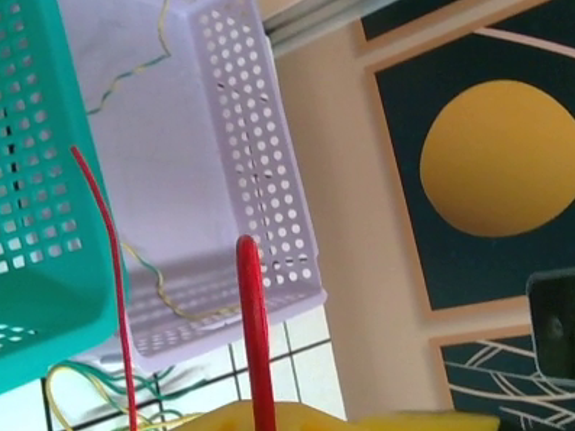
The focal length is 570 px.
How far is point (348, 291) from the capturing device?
0.744 meters

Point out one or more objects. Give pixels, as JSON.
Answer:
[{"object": "thin red cable", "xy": [251, 350]}, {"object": "yellow-green wire", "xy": [164, 54]}]

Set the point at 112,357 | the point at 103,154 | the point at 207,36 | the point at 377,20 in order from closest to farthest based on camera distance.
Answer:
the point at 112,357
the point at 103,154
the point at 207,36
the point at 377,20

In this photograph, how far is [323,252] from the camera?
75.9 centimetres

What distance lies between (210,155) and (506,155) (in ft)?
1.097

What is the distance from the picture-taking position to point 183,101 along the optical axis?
559 mm

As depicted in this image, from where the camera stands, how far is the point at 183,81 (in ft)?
1.857

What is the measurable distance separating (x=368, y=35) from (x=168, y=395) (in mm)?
516

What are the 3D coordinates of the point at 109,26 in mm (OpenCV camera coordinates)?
(-156, -165, 494)

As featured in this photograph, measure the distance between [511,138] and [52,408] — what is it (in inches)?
21.36

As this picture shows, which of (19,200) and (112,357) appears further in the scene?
(112,357)

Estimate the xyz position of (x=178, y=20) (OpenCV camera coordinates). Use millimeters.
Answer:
(-111, -199, 581)

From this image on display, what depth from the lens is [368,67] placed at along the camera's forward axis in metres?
0.743

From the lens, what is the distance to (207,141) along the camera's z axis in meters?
0.577

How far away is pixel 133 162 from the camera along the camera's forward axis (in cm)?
48.2

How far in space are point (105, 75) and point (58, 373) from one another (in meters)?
0.245

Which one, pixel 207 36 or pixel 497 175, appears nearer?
pixel 207 36

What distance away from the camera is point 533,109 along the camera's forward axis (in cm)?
64.4
